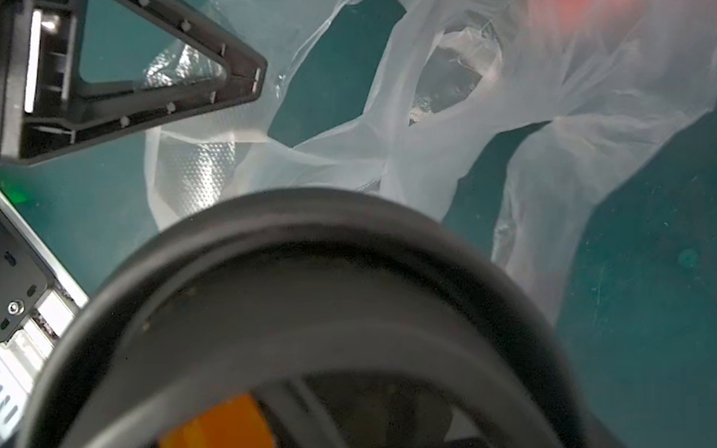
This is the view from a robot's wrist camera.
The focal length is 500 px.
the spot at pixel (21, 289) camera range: 42.0 centimeters
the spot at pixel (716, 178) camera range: 40.1 centimeters
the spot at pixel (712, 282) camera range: 40.1 centimeters
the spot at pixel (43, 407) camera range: 7.4 centimeters
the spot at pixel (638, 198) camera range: 40.4 centimeters
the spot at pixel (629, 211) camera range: 40.4 centimeters
